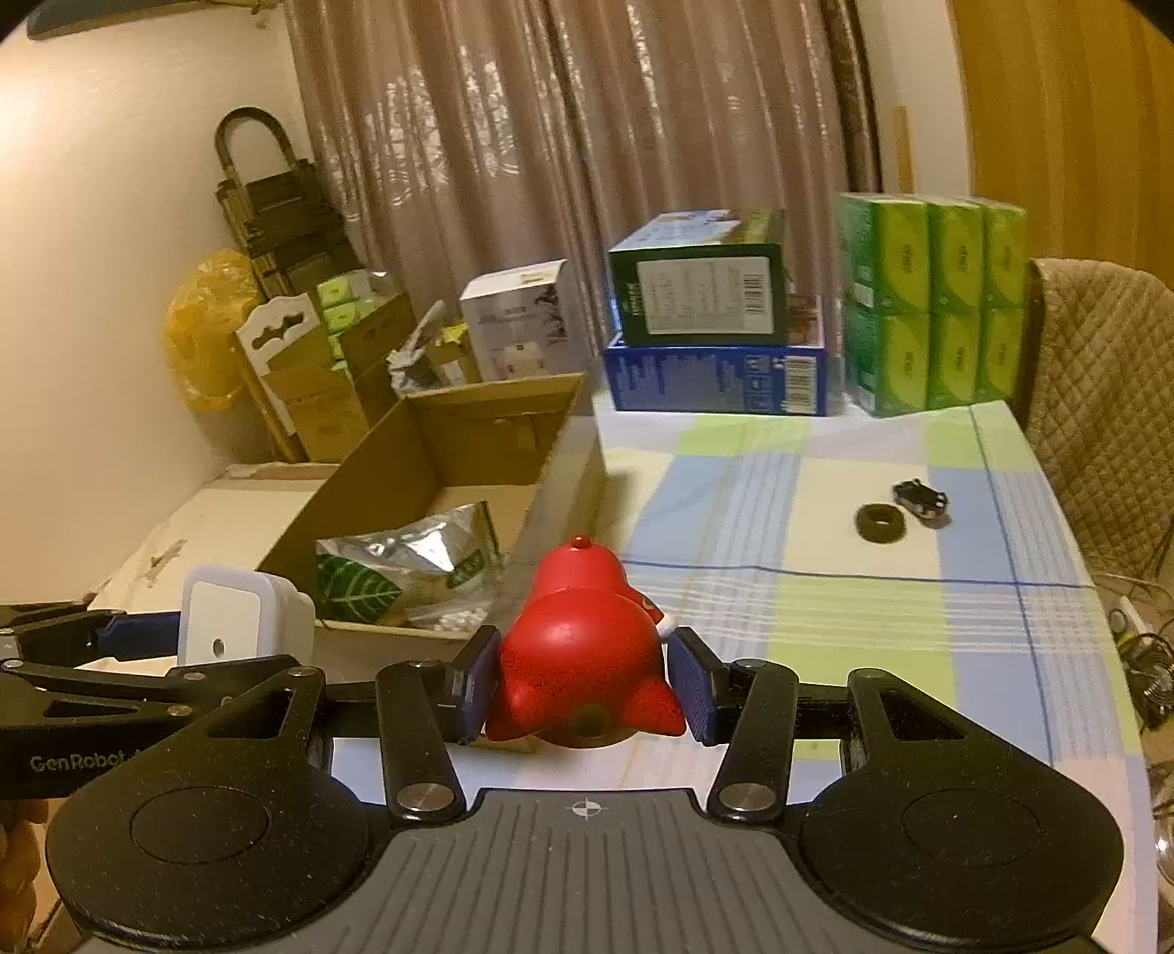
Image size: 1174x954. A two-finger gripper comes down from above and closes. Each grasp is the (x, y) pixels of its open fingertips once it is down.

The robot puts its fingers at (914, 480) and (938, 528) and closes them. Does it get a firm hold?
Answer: Yes

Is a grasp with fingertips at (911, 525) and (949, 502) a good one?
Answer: Yes

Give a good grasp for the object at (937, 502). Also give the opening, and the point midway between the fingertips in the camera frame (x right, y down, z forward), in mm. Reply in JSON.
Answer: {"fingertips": [[892, 481], [945, 528]], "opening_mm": 84, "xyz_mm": [321, -3, 463]}

